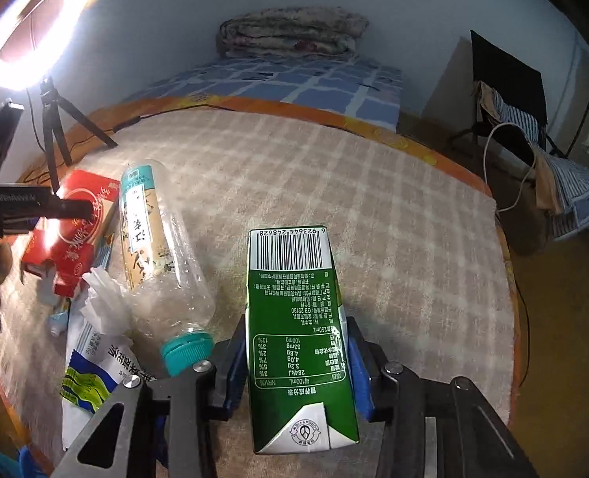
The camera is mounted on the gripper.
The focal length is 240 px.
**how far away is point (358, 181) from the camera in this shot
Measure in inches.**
The camera is 10.3 inches from point (358, 181).

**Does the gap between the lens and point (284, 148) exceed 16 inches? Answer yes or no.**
no

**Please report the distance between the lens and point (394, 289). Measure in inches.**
I'd estimate 7.2 inches.

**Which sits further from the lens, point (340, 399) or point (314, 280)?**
Probably point (314, 280).

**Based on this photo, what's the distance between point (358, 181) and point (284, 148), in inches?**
roughly 4.1 inches

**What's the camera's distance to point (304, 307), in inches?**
Around 4.0 inches.

